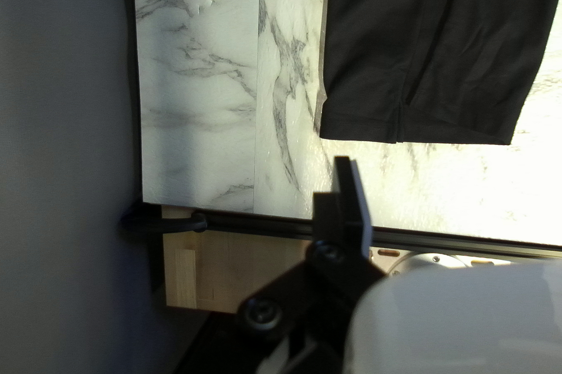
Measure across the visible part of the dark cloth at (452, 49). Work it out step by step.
True span ≈ 24.2 cm
Opposite edges: (325, 48), (543, 51)
Apparent span = √((543 - 325)² + (51 - 48)²) = 218 px
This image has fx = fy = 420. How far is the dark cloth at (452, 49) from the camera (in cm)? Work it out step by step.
Depth = focal length × true span / apparent span = 420 × 24.2 / 218 = 46.6 cm
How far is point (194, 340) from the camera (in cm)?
85.6
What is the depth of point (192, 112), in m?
0.541
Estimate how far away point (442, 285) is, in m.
0.074
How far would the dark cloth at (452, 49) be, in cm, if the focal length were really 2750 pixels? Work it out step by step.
Depth = focal length × true span / apparent span = 2750 × 24.2 / 218 = 305.3 cm
